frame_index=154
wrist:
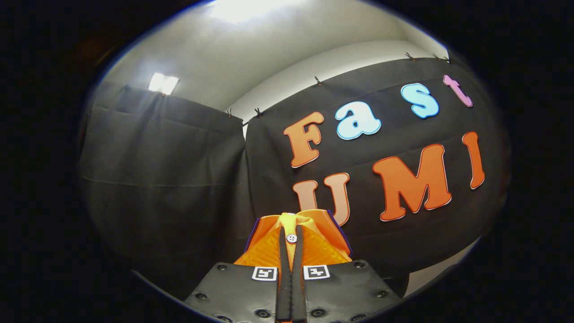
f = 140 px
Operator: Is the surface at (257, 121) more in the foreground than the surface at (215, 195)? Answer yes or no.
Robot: No.
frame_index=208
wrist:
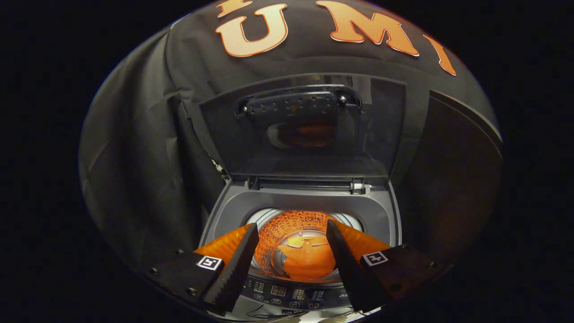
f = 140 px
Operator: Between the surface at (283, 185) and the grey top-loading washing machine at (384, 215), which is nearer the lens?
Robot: The grey top-loading washing machine at (384, 215).
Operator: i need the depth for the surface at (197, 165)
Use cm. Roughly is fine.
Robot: 71 cm.
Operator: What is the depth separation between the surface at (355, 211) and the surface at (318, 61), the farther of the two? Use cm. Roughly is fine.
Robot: 6 cm.
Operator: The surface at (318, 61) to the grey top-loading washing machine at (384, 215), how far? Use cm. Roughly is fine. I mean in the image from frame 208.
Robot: 60 cm.
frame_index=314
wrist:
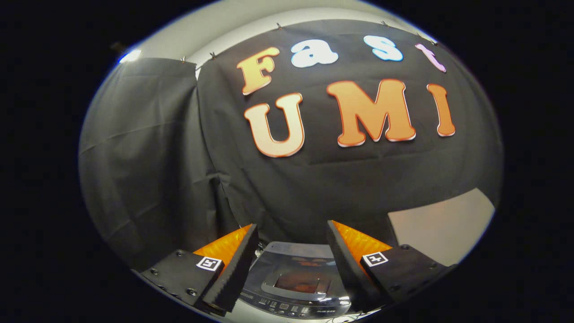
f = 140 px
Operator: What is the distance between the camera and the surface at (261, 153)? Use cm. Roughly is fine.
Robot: 76 cm.
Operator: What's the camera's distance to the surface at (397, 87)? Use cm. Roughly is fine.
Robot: 43 cm.
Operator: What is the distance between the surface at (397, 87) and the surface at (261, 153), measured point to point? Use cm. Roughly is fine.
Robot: 80 cm.
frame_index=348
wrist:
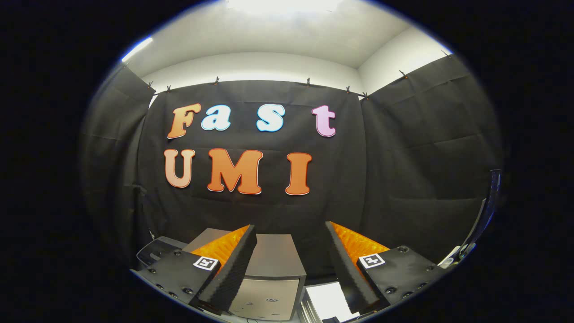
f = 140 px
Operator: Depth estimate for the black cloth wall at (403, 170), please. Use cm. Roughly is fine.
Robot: 84 cm.
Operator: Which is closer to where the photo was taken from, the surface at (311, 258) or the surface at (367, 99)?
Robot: The surface at (311, 258).
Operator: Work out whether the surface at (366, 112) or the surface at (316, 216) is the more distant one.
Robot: The surface at (366, 112).
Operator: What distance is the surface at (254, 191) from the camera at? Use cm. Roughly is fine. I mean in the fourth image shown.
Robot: 94 cm.
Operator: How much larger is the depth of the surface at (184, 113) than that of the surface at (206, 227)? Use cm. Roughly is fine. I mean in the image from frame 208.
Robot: 25 cm.
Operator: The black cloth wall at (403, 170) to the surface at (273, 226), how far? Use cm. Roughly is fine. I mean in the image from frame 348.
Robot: 108 cm.
